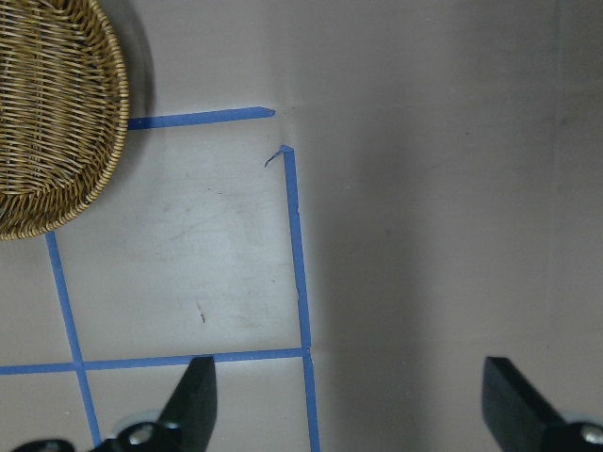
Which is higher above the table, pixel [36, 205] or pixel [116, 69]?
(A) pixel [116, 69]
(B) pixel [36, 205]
(A) pixel [116, 69]
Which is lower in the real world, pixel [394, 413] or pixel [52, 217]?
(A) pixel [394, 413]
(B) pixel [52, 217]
(A) pixel [394, 413]
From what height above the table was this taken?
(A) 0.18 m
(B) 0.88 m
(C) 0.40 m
(C) 0.40 m
